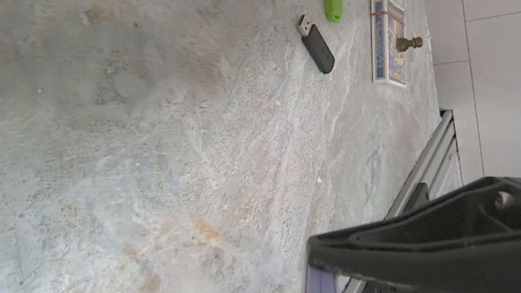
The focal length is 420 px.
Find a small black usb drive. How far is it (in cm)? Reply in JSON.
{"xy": [311, 38], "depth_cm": 33.7}
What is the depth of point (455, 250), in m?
0.121
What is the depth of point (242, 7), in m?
0.272
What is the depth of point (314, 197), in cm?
33.7
